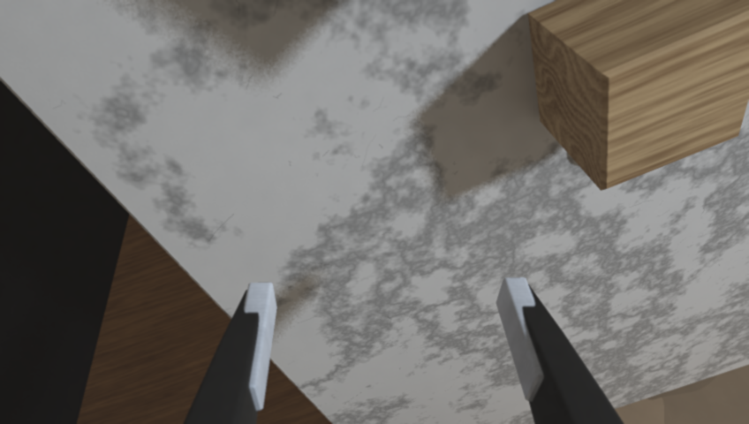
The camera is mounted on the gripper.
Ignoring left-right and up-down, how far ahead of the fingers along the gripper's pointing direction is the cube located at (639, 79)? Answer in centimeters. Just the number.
2
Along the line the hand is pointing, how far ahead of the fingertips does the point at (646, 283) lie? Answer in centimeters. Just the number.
8
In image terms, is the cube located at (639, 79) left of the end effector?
nope
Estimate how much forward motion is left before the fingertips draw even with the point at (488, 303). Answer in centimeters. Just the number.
7
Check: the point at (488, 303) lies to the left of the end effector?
nope
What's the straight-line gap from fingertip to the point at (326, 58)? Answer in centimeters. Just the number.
7
